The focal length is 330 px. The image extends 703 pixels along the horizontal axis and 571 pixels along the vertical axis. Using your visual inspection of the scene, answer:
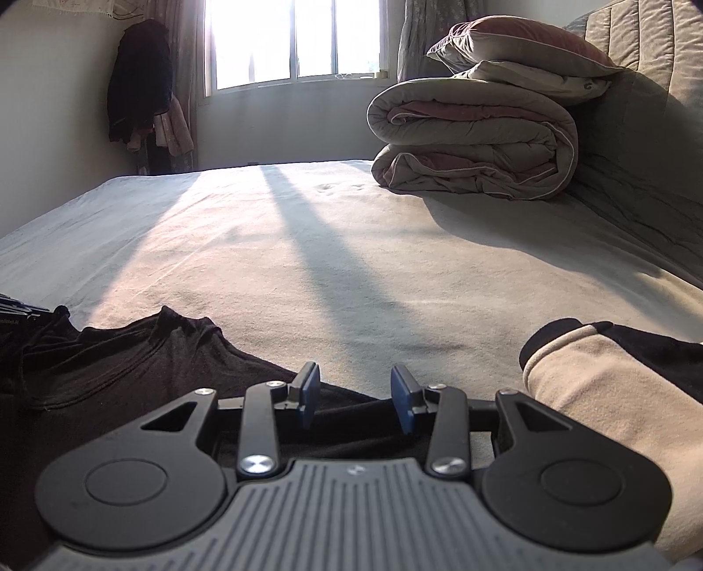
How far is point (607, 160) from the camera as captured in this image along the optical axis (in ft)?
1.749

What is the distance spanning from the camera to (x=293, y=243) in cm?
42.5

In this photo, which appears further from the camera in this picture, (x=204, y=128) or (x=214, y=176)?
(x=204, y=128)

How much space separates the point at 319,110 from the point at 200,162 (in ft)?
3.292

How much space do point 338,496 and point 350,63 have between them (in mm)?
2549

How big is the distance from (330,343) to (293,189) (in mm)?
587

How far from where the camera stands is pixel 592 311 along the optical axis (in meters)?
0.250

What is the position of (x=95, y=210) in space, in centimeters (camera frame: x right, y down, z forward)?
(-84.4, -26.7, 80.0)

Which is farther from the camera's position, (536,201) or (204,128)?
(204,128)

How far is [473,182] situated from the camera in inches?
26.11

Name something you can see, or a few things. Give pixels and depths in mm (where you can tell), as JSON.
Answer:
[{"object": "pillow", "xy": [519, 44], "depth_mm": 492}, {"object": "padded headboard", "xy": [650, 110]}, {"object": "folded duvet", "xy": [475, 141], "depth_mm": 637}]

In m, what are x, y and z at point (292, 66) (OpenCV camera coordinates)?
(-0.444, -1.646, 1.945)

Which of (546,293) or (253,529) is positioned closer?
(253,529)

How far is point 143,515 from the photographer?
1.44 inches

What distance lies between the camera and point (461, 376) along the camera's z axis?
205 mm

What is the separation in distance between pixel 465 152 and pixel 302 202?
38.4 cm

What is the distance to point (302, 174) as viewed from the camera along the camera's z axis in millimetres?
936

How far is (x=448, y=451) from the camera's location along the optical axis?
0.202 feet
